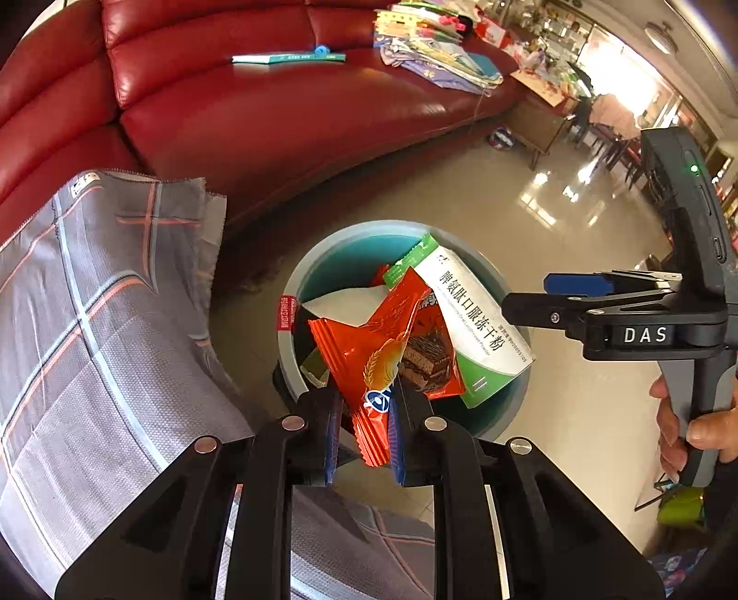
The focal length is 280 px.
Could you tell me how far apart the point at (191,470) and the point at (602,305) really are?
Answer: 16.2 centimetres
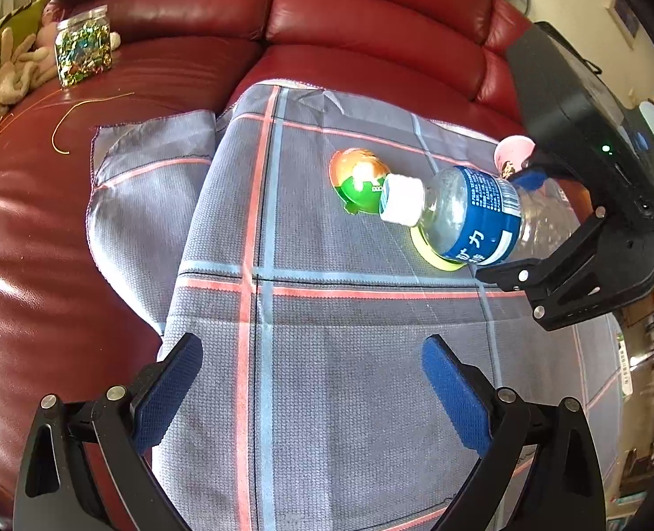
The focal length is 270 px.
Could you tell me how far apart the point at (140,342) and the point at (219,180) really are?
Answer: 12.7 centimetres
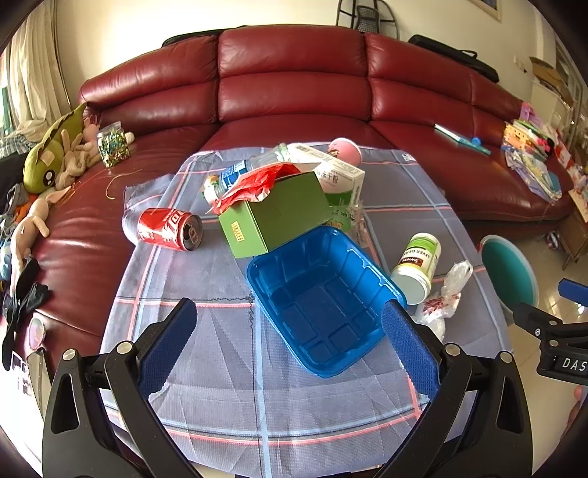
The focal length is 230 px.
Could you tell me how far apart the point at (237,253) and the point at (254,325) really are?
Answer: 8.5 centimetres
